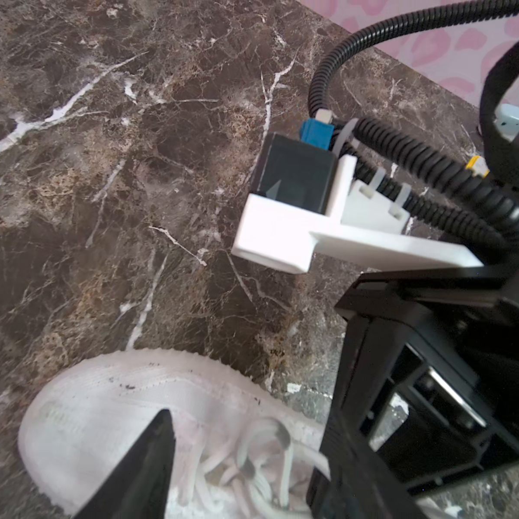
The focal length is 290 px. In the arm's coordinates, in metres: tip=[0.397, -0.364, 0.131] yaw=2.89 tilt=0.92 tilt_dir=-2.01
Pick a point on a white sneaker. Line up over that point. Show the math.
White sneaker: pixel (91, 411)
Where the gripper would land: (210, 417)
Gap right in the picture ≈ -0.065 m
Gap up in the picture ≈ 0.003 m
Picture right, in the arm's axes = (cos(yaw), sin(yaw)) = (cos(2.89), sin(2.89)) = (-0.969, 0.249)
Picture up, in the arm's axes = (-sin(yaw), cos(yaw)) = (-0.249, -0.969)
Move = gap right * picture right + gap up * picture up = -0.065 * (-0.969, 0.249) + 0.003 * (-0.249, -0.969) = (0.062, -0.019) m
Target = tip + move = (0.397, -0.364) + (0.062, -0.019) = (0.459, -0.383) m
Length of the move = sqrt(0.062^2 + (-0.019)^2) = 0.065 m
Lined up already (within 0.02 m)? 0.065 >= 0.02, so no
